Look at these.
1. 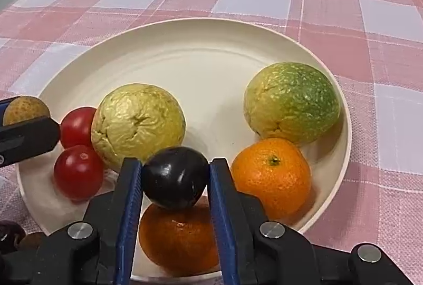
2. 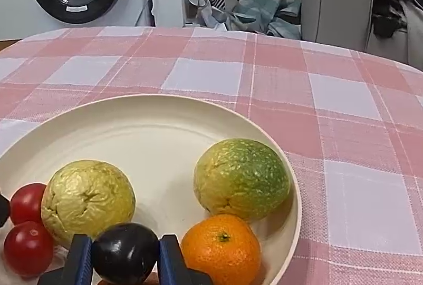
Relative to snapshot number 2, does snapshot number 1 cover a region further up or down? down
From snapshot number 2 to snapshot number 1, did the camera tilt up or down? down
